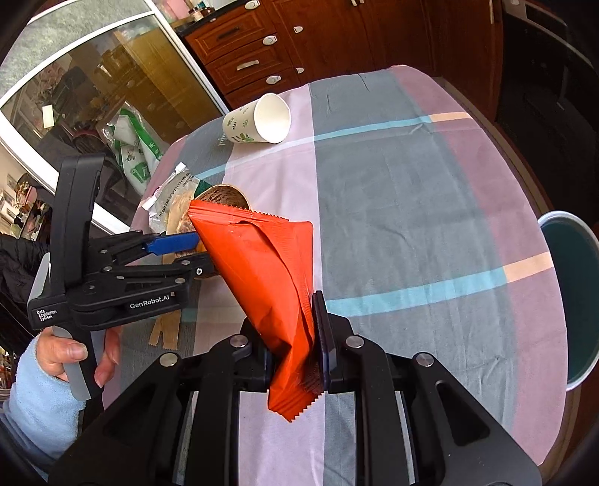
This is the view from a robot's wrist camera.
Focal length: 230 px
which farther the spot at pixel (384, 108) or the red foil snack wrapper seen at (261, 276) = the spot at pixel (384, 108)
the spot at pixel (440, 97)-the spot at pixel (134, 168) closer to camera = the spot at pixel (440, 97)
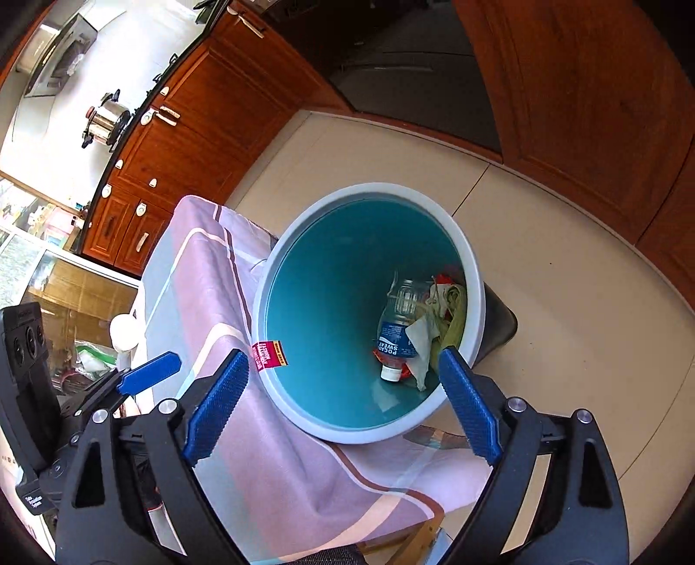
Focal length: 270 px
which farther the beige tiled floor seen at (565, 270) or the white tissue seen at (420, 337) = the beige tiled floor
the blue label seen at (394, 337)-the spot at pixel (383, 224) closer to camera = the spot at pixel (383, 224)
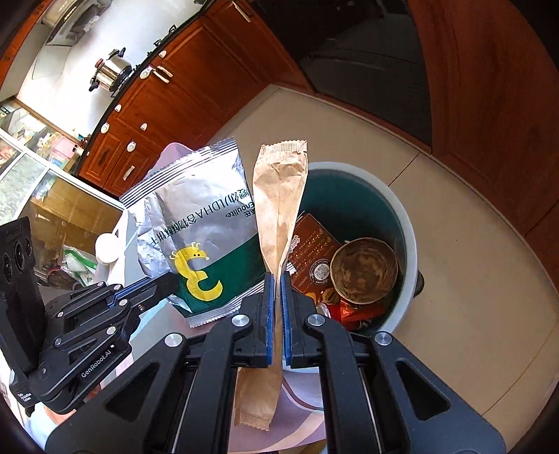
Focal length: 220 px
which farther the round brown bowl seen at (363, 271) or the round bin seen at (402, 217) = the round brown bowl
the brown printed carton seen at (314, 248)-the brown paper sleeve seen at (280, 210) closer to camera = the brown paper sleeve
